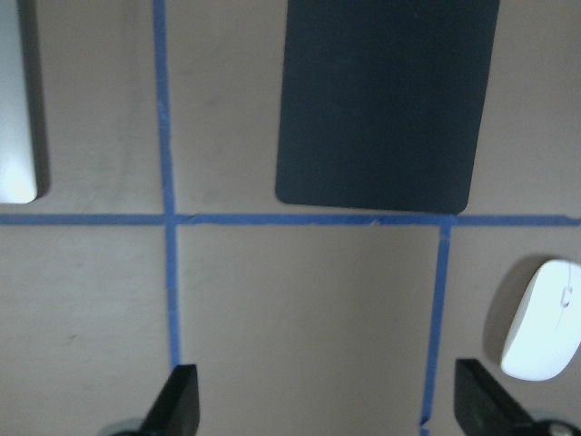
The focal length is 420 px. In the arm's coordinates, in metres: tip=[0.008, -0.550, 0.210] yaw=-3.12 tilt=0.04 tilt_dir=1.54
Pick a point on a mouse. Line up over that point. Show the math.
Mouse: pixel (543, 338)
Spot straight below the gripper: (307, 246)
Offset right in the picture ≈ 0.211 m
Offset up in the picture ≈ -0.088 m
Picture right, in the arm's axes = (cos(yaw), sin(yaw)) = (cos(-3.12), sin(-3.12)) = (-1.000, -0.022)
Picture up, in the arm's axes = (-sin(yaw), cos(yaw)) = (0.022, -1.000)
Move = offset right × picture right + offset up × picture up = 0.211 × (-1.000, -0.022) + (-0.088) × (0.022, -1.000) = (-0.213, 0.083) m
Goal = tip + move = (0.008, -0.550) + (-0.213, 0.083) = (-0.205, -0.467) m
Length of the move = √((-0.213)² + 0.083²) = 0.229 m
Lined up before moving (within 0.02 m)? 0.229 ≥ 0.02, so no
